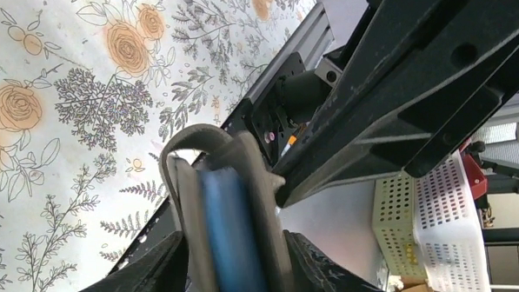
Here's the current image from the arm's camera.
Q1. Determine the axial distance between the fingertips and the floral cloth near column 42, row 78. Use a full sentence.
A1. The forward distance from the fingertips along the approach axis to the floral cloth near column 42, row 78 is 12.0cm.

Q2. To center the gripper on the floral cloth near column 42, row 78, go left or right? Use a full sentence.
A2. For alignment with the floral cloth near column 42, row 78, the direction of travel is left.

